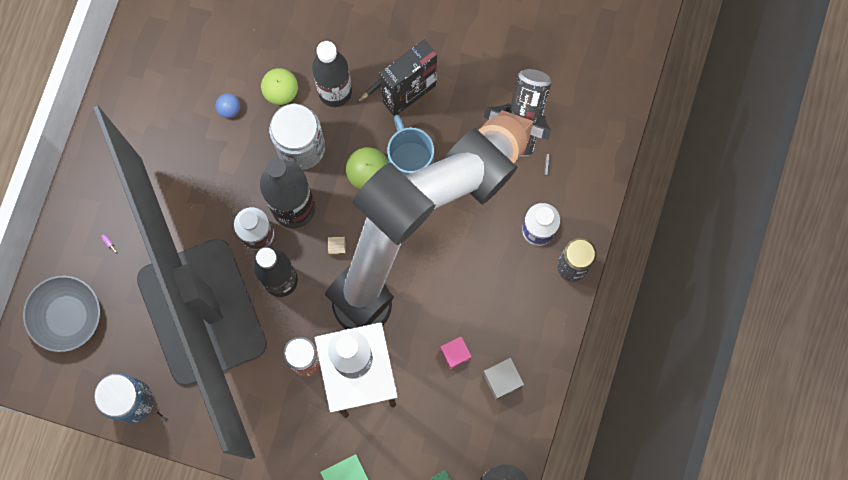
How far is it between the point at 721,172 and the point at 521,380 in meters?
0.562

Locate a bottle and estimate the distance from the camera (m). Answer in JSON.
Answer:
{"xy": [254, 228], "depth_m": 2.372}

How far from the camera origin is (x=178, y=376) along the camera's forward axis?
243.3 centimetres

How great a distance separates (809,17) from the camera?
85.26 inches

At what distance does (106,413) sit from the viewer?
229.8 cm

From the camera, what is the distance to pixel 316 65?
237.2cm

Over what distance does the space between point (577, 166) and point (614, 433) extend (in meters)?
0.743

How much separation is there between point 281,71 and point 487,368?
0.622m

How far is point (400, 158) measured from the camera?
250.7cm

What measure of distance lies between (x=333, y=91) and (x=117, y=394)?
0.616 meters

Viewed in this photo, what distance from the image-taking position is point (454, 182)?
201.1 centimetres

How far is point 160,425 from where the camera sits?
2428mm

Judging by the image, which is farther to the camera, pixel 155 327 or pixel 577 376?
pixel 577 376

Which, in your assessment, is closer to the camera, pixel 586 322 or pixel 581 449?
pixel 586 322

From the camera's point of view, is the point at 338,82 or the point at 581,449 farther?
the point at 581,449

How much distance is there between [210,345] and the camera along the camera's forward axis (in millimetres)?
2339

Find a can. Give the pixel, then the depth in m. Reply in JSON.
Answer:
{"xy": [576, 259], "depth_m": 2.344}

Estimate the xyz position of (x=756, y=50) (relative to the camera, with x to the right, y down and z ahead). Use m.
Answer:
(0.612, -0.349, 2.643)

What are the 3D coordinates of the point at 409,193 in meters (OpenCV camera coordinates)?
(-0.019, -0.062, 1.923)
